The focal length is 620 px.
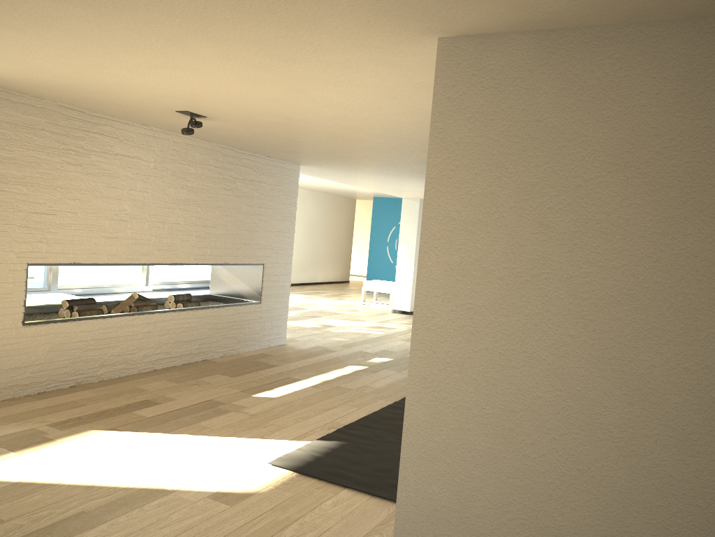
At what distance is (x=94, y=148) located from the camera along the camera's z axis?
4388mm

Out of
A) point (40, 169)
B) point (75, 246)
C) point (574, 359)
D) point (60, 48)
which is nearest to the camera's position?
point (574, 359)

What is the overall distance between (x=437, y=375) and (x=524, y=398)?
0.30m

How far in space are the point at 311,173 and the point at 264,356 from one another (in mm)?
2555

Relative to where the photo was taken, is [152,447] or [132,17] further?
[152,447]

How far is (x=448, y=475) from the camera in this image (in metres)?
2.12

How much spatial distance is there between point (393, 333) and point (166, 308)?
3404 millimetres

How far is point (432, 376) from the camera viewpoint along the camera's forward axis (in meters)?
2.15

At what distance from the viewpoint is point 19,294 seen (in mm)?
3994

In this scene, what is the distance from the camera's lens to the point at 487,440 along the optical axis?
2062 millimetres

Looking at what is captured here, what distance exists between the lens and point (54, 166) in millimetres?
4128

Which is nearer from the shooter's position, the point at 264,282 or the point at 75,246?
the point at 75,246

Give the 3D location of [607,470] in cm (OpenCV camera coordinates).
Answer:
(76, 64, 189)

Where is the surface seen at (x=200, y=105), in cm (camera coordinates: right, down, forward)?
(-96, -95, 379)

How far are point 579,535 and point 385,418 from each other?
7.86 ft

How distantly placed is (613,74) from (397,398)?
3.45 meters

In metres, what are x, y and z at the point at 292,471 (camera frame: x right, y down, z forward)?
(-0.34, 1.09, 3.21)

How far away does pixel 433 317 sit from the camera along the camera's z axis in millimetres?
2153

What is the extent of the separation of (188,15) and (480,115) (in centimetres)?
106

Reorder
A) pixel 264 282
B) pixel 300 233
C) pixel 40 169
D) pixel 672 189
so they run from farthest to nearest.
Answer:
1. pixel 300 233
2. pixel 264 282
3. pixel 40 169
4. pixel 672 189

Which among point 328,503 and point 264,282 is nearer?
point 328,503

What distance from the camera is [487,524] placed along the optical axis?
6.76ft

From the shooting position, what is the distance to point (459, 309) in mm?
2110
